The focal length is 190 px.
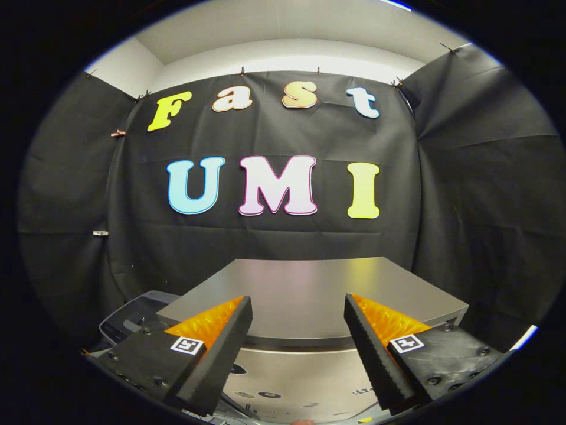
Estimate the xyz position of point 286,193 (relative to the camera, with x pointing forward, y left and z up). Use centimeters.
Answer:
(83.1, -1.4, 9.4)

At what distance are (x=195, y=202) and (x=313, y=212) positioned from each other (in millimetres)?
544

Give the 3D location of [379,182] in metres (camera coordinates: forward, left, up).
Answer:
(0.786, -0.428, 0.157)

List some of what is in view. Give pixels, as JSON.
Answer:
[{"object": "dark control panel", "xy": [133, 317]}, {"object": "washing machine", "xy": [307, 369]}]

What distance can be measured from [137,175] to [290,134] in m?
0.873

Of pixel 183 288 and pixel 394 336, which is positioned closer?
pixel 394 336

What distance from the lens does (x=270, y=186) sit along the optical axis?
2.747ft

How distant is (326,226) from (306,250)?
147 millimetres

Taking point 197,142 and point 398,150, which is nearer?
point 398,150

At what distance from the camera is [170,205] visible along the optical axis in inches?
32.96

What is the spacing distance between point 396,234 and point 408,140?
549 millimetres

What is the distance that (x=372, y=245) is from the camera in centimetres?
78.4

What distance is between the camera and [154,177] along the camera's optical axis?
84.8cm

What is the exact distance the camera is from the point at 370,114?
2.642 feet

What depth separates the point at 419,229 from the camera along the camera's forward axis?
74.5cm

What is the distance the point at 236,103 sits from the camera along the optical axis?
86.5cm

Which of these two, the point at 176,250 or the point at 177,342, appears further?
the point at 176,250

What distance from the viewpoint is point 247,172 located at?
33.34 inches
